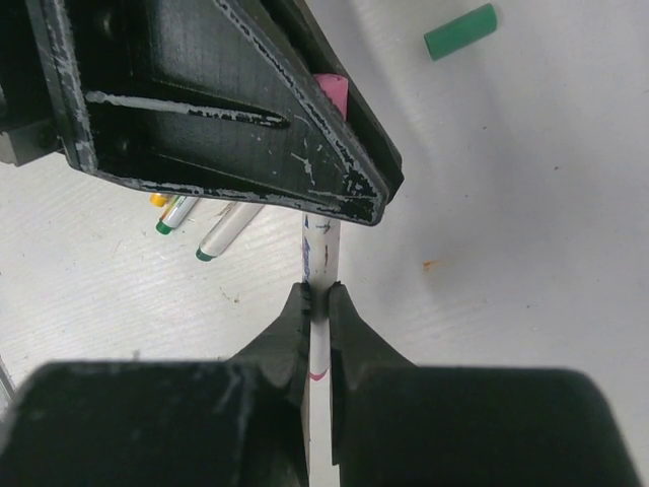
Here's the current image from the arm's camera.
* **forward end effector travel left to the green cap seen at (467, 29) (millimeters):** 105
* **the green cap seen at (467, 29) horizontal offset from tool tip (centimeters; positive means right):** +6.5
